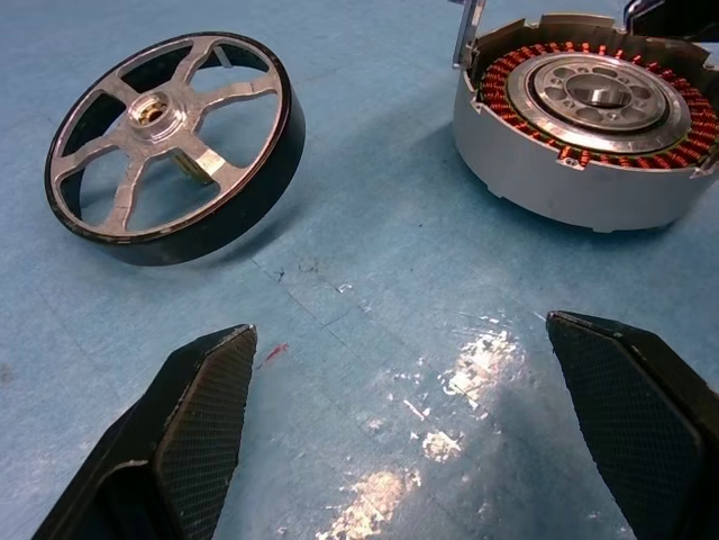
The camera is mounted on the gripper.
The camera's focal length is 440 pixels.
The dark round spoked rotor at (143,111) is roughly 7.6 cm across.
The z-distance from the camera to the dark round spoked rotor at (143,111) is 12.8 cm.
